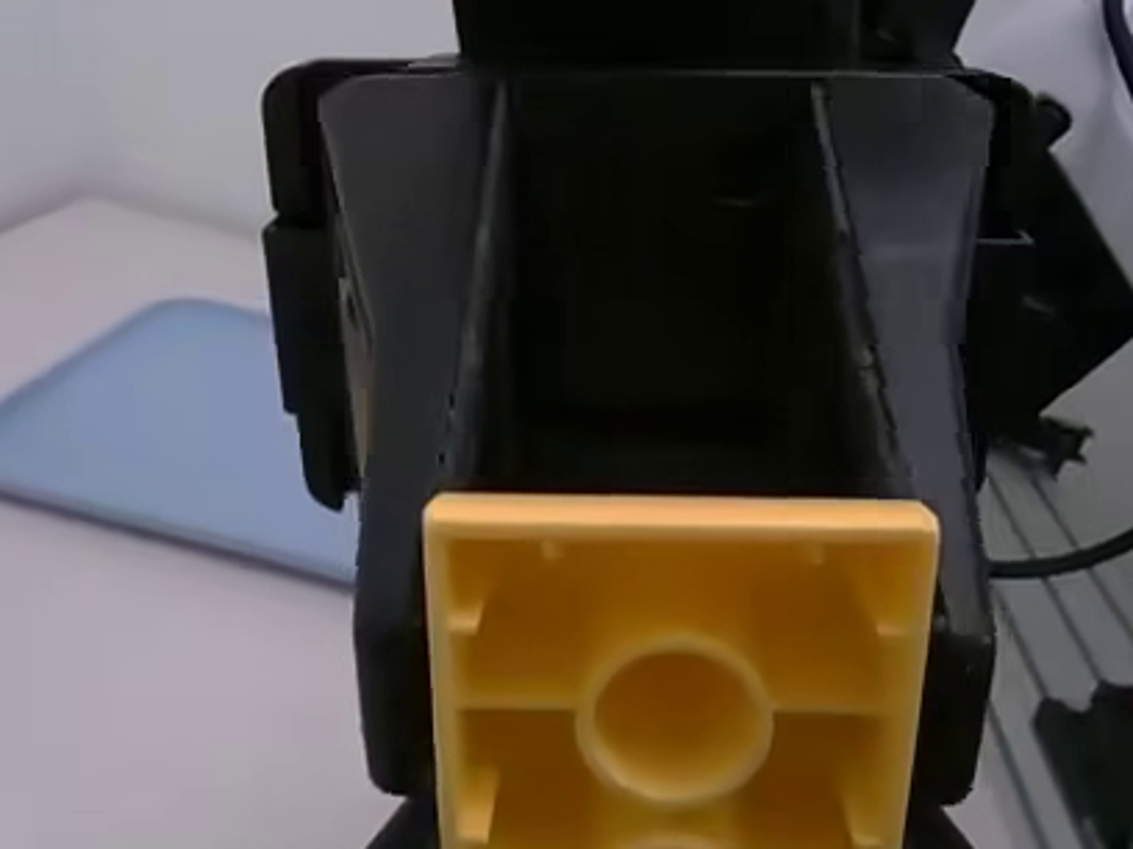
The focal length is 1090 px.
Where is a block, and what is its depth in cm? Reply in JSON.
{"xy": [670, 811], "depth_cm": 6.9}
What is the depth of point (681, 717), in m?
0.068
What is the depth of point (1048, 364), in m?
0.241
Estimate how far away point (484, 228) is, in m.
0.101
